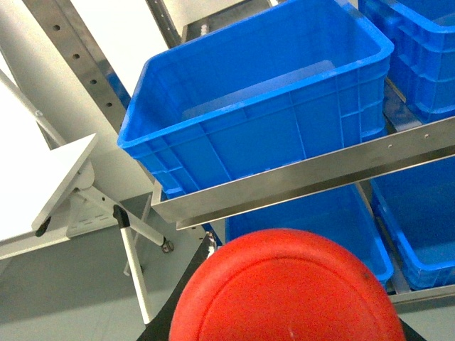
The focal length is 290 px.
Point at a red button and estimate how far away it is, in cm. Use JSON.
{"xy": [284, 291], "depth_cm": 7.4}
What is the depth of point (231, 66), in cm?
68.0
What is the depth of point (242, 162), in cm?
49.0
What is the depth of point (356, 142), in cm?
47.2
